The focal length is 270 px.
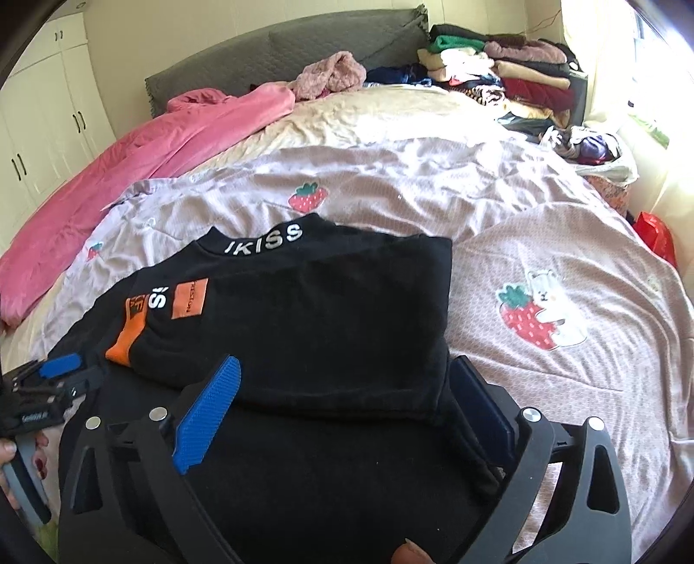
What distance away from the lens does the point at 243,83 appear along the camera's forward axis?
4.544 feet

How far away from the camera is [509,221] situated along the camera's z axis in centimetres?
24.8

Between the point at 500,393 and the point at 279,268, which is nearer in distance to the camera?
the point at 500,393

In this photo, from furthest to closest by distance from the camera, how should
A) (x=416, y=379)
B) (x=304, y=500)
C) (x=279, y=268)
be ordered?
(x=279, y=268), (x=416, y=379), (x=304, y=500)

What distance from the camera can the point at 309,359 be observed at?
19.2cm

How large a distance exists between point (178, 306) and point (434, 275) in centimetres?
25.3

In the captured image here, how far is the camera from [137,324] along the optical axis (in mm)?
225

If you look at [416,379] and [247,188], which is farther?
[247,188]

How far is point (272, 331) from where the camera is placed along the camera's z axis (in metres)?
0.213

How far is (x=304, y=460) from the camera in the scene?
0.142 metres

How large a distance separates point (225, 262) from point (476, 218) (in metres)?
0.285

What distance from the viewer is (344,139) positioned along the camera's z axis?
22.15 inches

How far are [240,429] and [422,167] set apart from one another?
1.367ft

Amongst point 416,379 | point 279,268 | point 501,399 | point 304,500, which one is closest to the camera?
point 501,399

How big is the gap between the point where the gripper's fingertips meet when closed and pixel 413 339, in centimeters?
7.2

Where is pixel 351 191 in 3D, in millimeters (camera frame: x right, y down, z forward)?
(8, -120, 330)

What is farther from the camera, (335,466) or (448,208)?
(448,208)

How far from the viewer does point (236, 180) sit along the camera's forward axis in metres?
0.407

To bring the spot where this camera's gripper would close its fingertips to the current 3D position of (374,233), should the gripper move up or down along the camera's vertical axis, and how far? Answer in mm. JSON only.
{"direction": "up", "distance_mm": 90}

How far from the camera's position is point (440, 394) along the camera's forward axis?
0.153m

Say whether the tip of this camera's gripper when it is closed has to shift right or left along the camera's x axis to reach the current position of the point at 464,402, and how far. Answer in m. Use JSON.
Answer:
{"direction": "right", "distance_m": 0.047}

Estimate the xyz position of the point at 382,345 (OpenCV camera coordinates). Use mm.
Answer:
(27, 44, 189)

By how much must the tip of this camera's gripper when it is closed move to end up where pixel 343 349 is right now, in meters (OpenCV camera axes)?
(-0.002, 0.011, 0.065)

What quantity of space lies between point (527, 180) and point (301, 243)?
1.126 feet

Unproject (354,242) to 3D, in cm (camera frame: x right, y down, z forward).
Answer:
(0.9, -4.3, 26.5)

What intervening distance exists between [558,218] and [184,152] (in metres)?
0.930

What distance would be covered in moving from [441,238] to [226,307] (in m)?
0.213
